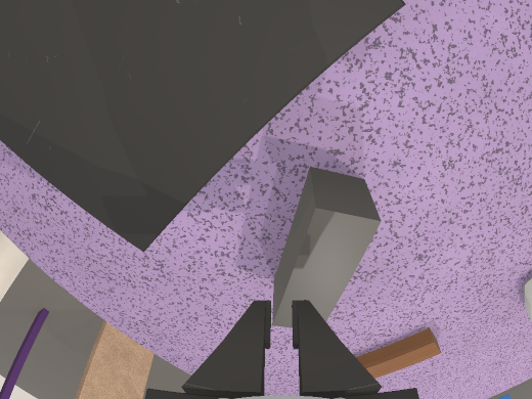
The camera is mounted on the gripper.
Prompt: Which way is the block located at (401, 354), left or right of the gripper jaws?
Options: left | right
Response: right

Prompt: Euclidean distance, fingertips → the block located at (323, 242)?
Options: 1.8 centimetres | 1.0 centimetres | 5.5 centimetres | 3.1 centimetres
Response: 3.1 centimetres

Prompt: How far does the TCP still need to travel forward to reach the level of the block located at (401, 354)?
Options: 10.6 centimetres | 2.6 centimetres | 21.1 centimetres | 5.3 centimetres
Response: 2.6 centimetres

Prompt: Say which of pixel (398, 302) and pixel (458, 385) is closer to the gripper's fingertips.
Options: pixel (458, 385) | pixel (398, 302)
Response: pixel (398, 302)

